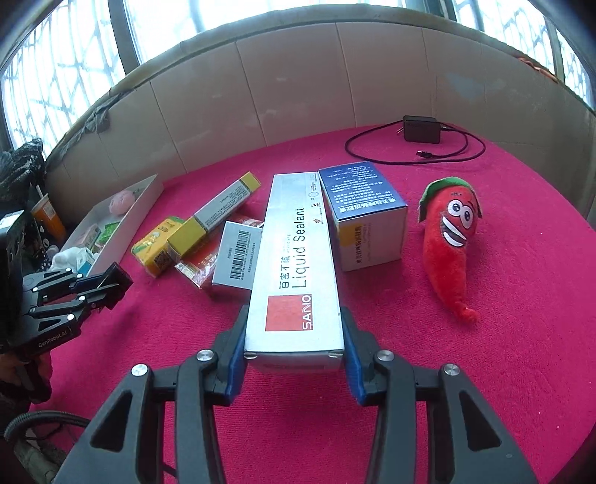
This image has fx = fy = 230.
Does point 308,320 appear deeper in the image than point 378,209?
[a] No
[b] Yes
a
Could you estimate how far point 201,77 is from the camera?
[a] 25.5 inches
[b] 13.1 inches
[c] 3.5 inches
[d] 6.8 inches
b
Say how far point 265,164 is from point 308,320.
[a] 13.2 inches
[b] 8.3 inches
a
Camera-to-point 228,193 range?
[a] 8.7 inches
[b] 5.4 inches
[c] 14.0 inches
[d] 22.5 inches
a
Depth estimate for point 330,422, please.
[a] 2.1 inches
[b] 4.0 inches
b
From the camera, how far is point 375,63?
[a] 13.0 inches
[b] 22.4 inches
a
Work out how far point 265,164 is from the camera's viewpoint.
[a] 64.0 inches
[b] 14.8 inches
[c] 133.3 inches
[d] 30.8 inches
b
